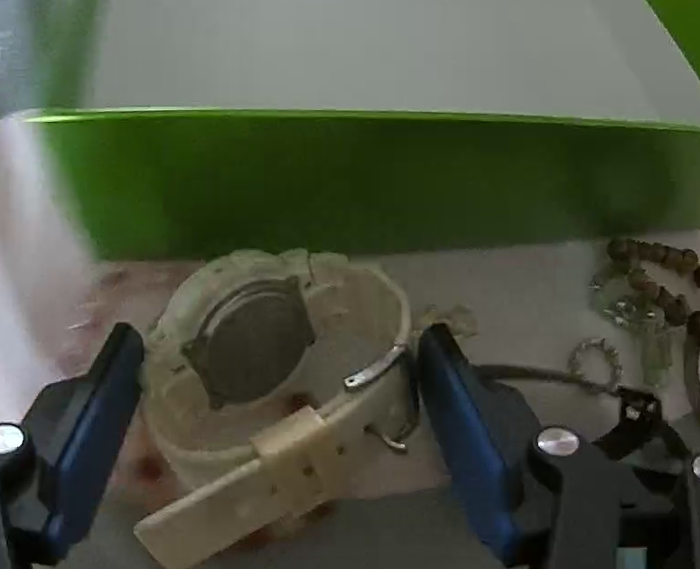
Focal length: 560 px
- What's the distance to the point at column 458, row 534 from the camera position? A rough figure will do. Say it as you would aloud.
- Sixteen centimetres.
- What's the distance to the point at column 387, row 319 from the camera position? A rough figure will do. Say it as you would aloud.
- Twelve centimetres.
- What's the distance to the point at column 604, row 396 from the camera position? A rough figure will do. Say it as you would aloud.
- Nineteen centimetres.
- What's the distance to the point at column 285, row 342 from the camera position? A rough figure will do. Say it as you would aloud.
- Thirteen centimetres.
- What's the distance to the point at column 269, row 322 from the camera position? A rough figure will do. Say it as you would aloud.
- Thirteen centimetres.
